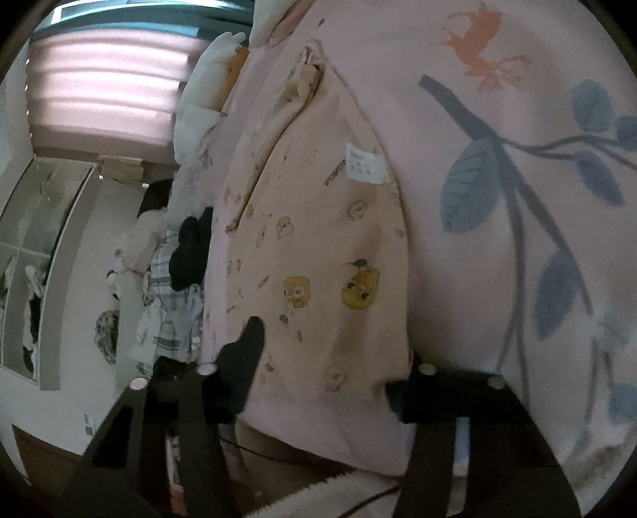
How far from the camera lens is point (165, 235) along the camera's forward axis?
3.461 feet

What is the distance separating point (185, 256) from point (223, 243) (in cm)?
38.2

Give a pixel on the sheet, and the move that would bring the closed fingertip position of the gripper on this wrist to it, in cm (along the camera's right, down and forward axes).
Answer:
(498, 223), offset (5.6, -4.8, -6.8)

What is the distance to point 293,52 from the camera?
321 mm

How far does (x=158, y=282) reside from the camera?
890 mm

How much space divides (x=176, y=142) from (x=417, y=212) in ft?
3.064

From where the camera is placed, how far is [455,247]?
0.249 ft

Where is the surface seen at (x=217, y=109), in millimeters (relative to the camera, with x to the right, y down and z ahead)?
(-328, -487, 634)

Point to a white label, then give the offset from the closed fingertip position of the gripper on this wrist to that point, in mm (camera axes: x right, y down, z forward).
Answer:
[366, 163], offset (26, -89, -4)

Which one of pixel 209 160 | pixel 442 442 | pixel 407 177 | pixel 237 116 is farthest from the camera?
pixel 209 160

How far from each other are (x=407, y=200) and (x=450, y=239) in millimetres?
30

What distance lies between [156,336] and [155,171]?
1.323 m

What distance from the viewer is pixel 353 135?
0.141m

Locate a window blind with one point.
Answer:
(108, 88)

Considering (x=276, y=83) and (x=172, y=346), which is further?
(x=172, y=346)

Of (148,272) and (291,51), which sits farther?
(148,272)

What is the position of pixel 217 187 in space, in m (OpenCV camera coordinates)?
(-0.363, -0.261, 0.798)

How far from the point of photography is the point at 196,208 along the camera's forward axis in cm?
94.9

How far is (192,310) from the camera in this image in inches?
27.37

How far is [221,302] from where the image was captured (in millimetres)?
424
